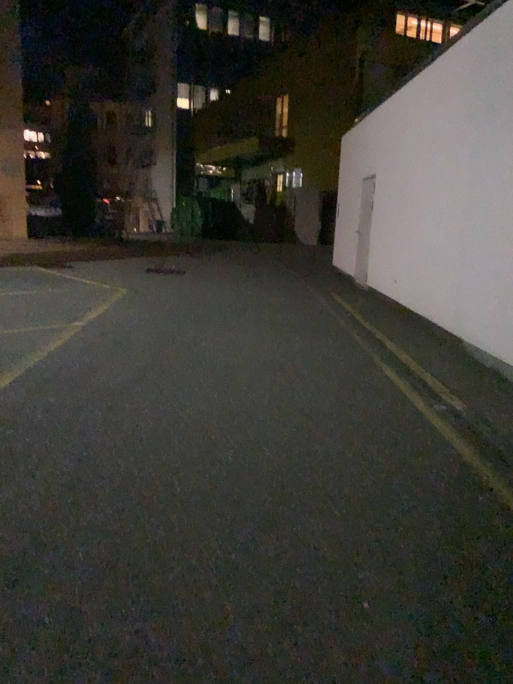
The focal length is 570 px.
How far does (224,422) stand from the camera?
3.91 meters

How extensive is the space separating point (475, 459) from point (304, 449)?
1090mm

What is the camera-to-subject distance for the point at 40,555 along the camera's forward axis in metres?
2.31

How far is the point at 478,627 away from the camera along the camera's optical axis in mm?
2051

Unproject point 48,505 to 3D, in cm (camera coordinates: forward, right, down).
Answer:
(270, -99, 81)

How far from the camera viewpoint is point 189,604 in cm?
209

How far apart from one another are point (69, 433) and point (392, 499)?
199 cm

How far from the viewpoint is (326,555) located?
2.43 metres

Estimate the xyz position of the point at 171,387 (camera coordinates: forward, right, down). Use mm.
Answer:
(4582, -684, 429)

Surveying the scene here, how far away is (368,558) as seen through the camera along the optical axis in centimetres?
243

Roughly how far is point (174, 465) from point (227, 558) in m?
0.92

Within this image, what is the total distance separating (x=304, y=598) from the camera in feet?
7.05

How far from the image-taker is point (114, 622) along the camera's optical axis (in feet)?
6.45

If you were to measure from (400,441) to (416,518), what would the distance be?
1.02 m

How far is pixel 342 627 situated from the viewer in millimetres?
2016

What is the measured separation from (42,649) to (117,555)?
1.80ft

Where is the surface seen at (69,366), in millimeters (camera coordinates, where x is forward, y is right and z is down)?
(4922, -1618, 275)

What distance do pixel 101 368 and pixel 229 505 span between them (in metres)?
2.49
